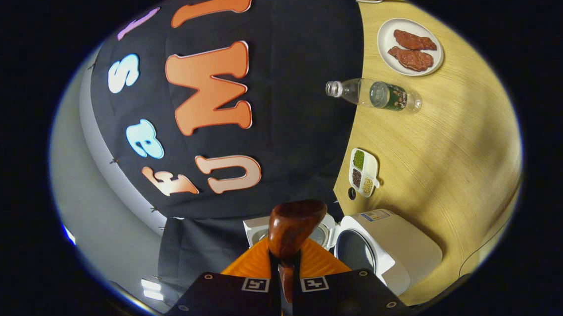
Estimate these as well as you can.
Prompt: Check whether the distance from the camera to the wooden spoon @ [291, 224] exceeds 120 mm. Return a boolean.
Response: False

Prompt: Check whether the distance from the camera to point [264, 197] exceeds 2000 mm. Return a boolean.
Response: False

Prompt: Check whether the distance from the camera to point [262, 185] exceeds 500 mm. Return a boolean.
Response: True

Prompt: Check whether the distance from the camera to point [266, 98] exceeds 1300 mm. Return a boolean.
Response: False

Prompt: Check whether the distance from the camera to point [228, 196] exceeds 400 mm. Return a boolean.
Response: True

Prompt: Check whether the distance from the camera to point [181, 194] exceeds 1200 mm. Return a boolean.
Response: False

